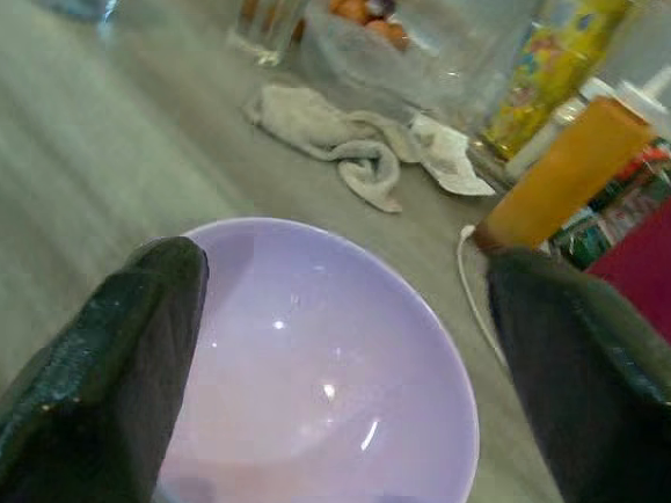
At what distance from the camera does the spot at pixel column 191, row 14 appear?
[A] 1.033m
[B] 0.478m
B
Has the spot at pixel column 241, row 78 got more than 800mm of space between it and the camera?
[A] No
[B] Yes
A
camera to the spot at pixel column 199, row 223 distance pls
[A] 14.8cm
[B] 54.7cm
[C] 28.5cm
C
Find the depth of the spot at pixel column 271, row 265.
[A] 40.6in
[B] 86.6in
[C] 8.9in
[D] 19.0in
C
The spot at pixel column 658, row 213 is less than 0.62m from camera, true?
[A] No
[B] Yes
B
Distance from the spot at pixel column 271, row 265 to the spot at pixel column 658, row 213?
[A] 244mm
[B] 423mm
A
